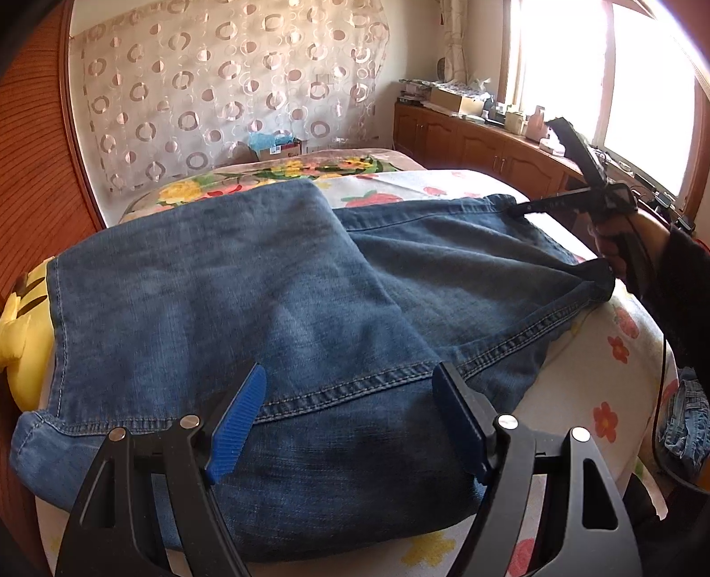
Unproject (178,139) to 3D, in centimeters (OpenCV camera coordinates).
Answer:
(-120.7, -104.5, 142.5)

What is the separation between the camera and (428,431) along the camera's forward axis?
0.105 m

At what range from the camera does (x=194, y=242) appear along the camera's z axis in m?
0.188

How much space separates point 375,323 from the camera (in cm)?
15.3

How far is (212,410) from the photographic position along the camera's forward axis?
0.074 m

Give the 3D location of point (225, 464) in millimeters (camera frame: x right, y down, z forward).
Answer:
(-39, 53, 64)

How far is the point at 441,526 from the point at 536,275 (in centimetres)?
22.0

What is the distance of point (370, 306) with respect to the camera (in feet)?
0.530

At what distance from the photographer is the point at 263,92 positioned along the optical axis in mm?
1503

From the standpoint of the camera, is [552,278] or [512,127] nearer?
[552,278]

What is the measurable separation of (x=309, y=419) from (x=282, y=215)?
15.7 cm

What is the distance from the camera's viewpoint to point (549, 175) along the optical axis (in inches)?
41.65

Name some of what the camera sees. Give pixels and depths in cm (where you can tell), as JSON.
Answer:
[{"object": "flowered bed sheet", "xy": [579, 368], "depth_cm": 16.2}, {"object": "yellow plush toy", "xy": [20, 338]}, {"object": "wooden slatted door", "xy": [38, 176]}]

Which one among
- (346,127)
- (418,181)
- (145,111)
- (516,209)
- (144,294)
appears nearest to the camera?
(144,294)

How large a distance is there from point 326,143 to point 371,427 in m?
2.160

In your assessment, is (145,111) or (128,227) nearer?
(128,227)

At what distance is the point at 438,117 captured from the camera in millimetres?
1587

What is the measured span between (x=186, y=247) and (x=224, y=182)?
42.93 inches
